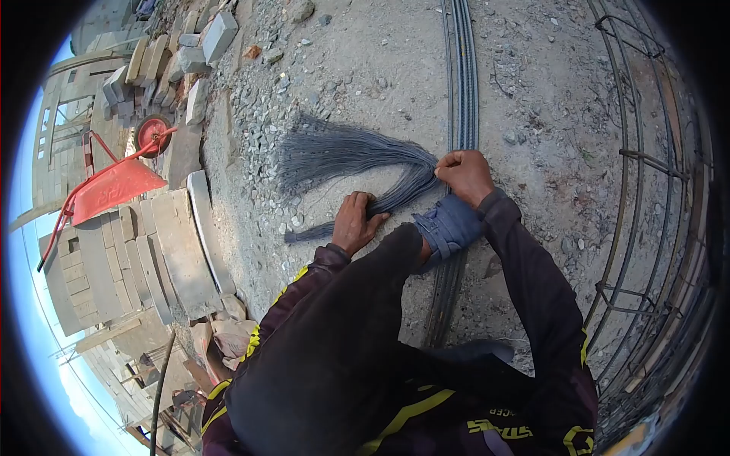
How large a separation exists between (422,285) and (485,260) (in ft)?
0.55

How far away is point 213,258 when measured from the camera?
0.88m

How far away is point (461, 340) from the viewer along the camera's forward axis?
56.1 centimetres

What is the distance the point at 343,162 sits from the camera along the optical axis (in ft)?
1.71

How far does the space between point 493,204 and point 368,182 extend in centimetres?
29.5

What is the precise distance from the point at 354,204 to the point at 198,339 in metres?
1.26

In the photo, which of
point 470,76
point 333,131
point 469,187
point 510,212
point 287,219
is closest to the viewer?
point 510,212

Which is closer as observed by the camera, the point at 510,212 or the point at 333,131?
the point at 510,212

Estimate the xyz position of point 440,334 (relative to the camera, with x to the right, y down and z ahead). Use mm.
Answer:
(189, 262, 552)

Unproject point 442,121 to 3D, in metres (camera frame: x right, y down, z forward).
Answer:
(0.152, -0.230, 0.420)

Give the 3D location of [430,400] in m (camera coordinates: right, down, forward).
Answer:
(0.075, 0.200, 0.221)

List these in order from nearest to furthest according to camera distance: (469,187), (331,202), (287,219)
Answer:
(469,187) → (331,202) → (287,219)

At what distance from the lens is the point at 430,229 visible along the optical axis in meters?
0.42

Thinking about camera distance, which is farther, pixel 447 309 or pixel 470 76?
pixel 447 309

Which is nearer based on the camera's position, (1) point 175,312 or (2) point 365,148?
(2) point 365,148

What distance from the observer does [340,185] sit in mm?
555

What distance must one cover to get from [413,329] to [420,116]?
54.2cm

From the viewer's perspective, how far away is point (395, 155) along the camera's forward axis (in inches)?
17.80

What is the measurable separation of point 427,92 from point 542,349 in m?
0.50

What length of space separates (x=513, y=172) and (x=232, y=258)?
1000mm

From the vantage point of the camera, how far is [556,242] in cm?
39.8

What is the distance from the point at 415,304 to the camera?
1.912 feet

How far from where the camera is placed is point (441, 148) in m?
0.44
